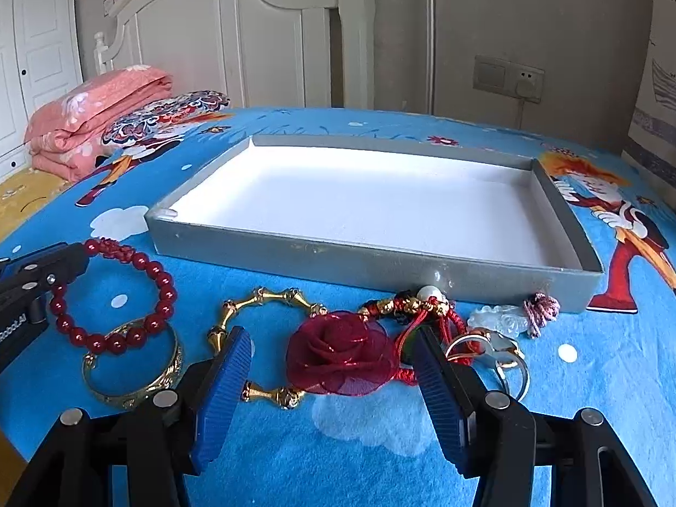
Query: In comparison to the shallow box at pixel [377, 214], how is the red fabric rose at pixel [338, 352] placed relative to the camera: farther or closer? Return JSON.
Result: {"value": "closer"}
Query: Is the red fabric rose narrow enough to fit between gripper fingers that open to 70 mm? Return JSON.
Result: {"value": true}
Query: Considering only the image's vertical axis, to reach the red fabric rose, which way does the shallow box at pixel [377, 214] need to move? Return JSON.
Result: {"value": "down"}
